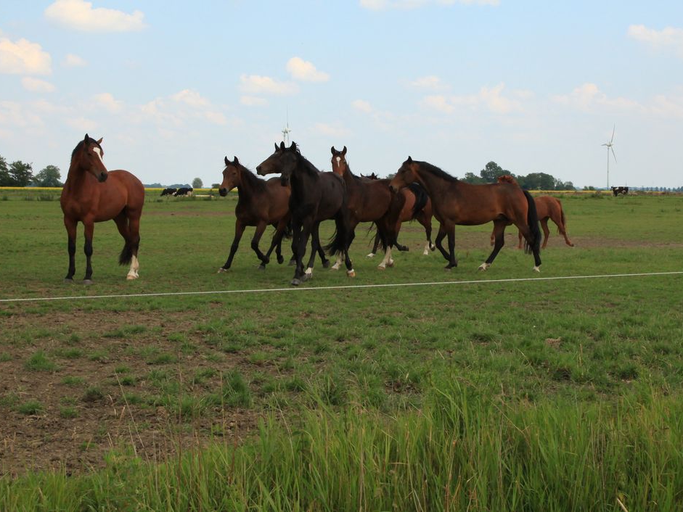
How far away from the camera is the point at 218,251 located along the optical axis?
684 inches

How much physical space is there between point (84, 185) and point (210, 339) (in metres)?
5.03

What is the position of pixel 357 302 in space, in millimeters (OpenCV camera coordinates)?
(215, 631, 9422)

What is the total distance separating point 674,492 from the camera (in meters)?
3.17

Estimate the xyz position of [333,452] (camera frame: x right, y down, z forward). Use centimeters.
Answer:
(-4, 92, 327)

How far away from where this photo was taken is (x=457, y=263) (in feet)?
47.9

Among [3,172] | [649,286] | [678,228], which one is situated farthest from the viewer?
[3,172]

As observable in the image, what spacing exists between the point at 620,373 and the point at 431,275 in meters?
6.96

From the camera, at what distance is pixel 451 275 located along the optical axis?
12577 mm

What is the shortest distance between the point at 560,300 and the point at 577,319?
174 cm

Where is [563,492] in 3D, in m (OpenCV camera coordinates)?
(1.00, 1.06, 3.14)

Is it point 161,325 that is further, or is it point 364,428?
point 161,325

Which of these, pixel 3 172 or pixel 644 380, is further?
pixel 3 172

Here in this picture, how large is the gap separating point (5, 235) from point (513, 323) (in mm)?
17532

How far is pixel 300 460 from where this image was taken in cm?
331

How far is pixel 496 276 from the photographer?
12.4 metres

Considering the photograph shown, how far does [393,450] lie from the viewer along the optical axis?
11.3 feet

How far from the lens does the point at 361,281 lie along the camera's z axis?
12.0m

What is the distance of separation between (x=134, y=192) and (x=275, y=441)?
30.7 ft

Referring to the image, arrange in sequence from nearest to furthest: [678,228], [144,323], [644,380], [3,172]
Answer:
[644,380]
[144,323]
[678,228]
[3,172]

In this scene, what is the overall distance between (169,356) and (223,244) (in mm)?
13414

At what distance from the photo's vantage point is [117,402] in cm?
502

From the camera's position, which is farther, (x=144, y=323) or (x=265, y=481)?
(x=144, y=323)
